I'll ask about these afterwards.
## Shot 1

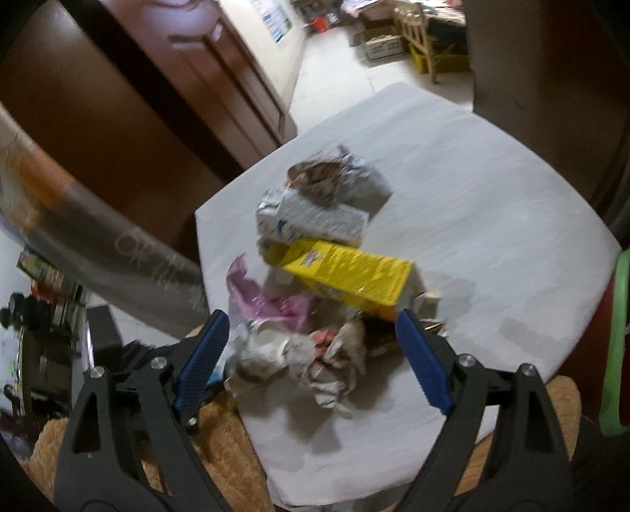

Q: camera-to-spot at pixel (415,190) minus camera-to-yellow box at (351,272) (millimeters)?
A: About 95 mm
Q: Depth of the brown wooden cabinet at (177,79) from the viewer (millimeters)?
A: About 377 mm
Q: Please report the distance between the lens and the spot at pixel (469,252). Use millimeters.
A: About 220 mm
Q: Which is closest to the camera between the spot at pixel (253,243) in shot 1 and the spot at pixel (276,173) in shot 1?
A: The spot at pixel (253,243) in shot 1
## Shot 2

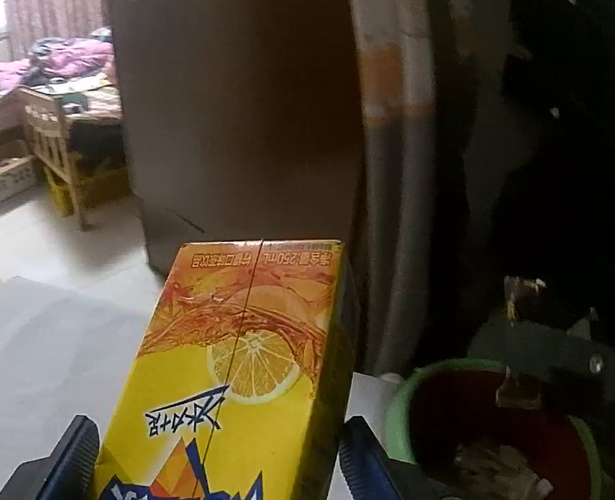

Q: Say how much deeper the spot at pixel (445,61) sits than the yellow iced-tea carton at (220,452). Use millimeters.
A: About 248 mm
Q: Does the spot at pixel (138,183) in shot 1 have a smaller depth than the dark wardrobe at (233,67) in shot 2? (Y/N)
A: Y
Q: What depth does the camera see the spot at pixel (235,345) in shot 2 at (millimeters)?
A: About 105 mm
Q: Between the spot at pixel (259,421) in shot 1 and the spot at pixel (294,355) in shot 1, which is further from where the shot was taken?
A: The spot at pixel (259,421) in shot 1
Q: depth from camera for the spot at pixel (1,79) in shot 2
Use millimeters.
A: About 1902 mm
